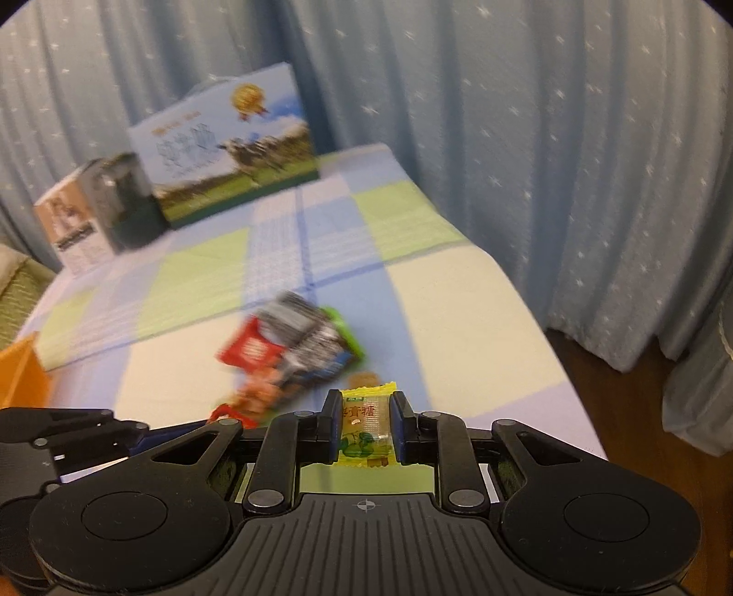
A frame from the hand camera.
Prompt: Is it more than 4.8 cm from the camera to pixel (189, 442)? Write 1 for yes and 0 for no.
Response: 1

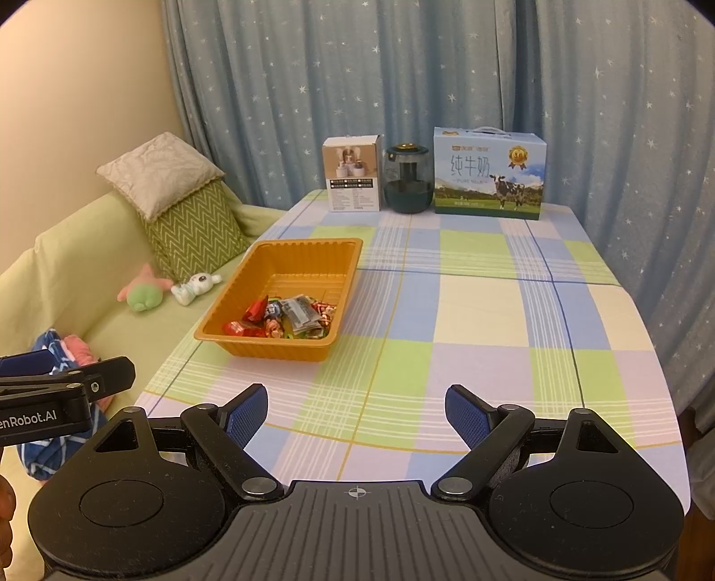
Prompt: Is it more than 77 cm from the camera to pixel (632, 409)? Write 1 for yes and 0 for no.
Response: 0

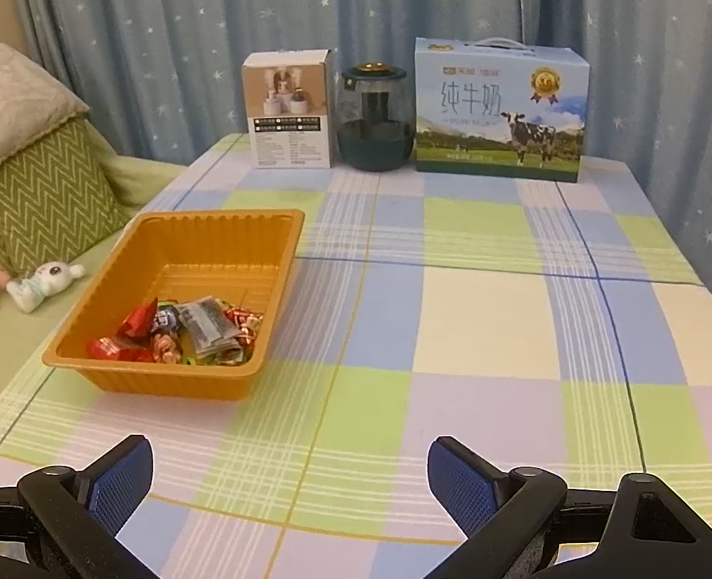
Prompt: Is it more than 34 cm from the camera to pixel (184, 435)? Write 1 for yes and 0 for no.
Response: 1

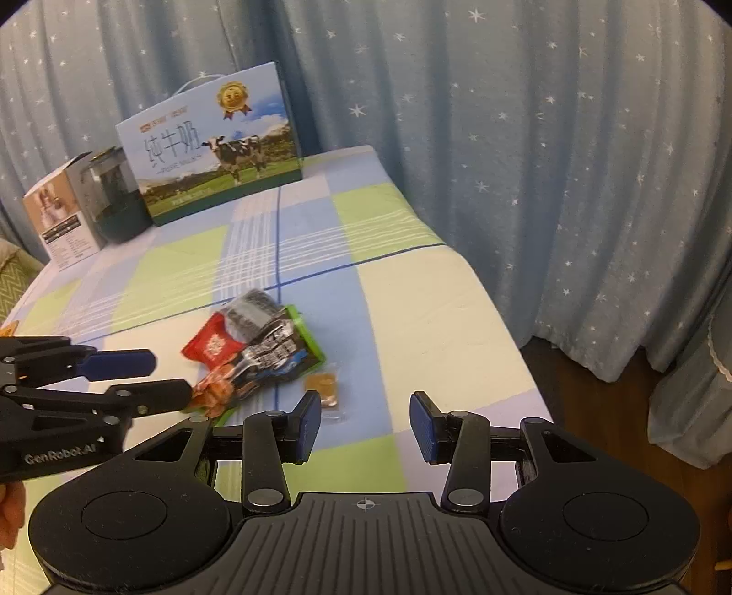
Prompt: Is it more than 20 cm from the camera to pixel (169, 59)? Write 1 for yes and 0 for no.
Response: 1

